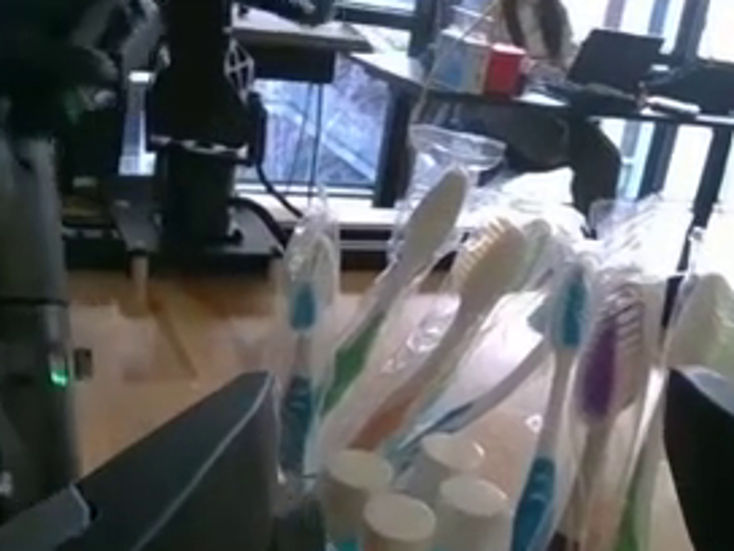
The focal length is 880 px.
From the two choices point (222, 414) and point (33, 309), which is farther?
point (33, 309)

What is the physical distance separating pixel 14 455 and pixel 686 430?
18.4 cm

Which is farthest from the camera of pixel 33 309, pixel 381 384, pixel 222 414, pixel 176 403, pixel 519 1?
pixel 519 1

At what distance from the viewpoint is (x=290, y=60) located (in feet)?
3.590

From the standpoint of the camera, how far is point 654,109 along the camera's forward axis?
107.38 inches

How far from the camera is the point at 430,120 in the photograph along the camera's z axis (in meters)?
2.733

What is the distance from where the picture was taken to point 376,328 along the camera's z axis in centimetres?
28.6

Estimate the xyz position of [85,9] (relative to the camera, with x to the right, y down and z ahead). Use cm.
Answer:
(-7.9, -7.5, 24.7)

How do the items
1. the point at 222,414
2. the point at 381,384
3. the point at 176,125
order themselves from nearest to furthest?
1. the point at 222,414
2. the point at 381,384
3. the point at 176,125

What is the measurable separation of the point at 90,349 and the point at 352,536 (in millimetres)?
309

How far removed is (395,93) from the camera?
8.475ft

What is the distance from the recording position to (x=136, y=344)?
552 mm

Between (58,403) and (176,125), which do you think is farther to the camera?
(176,125)

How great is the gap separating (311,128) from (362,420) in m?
3.218

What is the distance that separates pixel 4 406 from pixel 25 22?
0.337ft

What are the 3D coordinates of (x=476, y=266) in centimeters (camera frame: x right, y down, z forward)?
(3.5, -0.3, 27.7)

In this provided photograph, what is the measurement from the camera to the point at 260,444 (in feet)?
0.314

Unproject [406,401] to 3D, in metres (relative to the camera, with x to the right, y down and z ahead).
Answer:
(0.014, 0.043, 0.300)

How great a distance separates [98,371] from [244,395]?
44.0cm

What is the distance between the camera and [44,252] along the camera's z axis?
245 millimetres

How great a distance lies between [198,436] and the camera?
0.281ft
